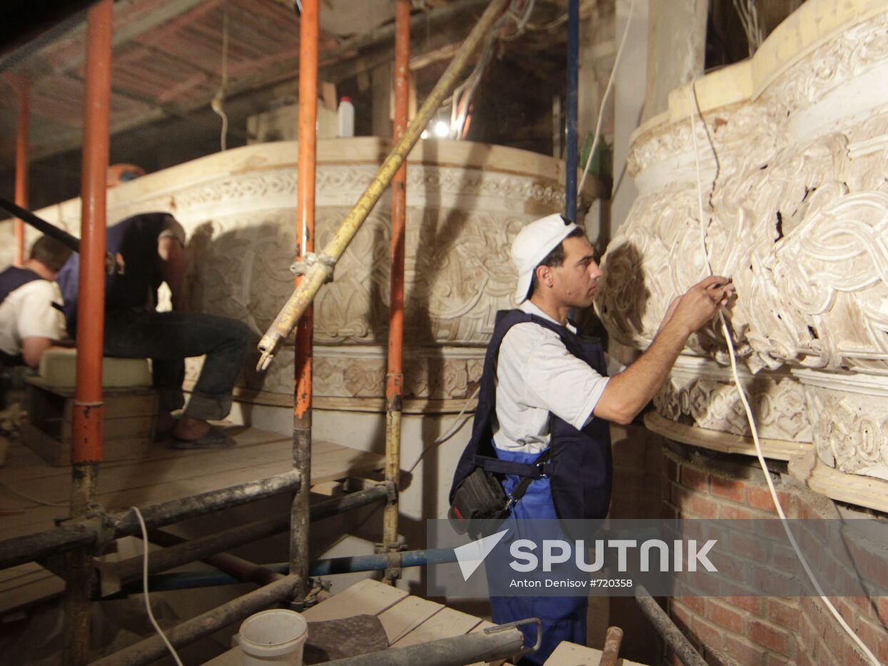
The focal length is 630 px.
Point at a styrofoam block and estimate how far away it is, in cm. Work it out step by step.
Position in the image: (111, 369)
Edges: (41, 365), (150, 374)
Apparent size = √((150 - 41)² + (374 - 365)²) = 109 px
True size ≈ 42.8 cm
Distance = focal length × true size / apparent size = 630 × 42.8 / 109 = 247.4 cm
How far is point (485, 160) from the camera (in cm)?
282.1
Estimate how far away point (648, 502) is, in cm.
278.6
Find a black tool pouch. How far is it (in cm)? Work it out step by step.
Position in the image: (489, 497)
Edges: (450, 524), (550, 456)
Apparent size = √((550 - 450)² + (524 - 456)²) = 121 px
True size ≈ 38.9 cm
Distance = focal length × true size / apparent size = 630 × 38.9 / 121 = 202.5 cm
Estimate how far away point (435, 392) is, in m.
2.870
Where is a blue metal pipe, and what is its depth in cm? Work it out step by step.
Position in the image: (284, 566)
Edges: (116, 596), (455, 554)
Apparent size = √((455 - 116)² + (596 - 554)²) = 342 px
True size ≈ 112.2 cm
Distance = focal length × true size / apparent size = 630 × 112.2 / 342 = 206.7 cm
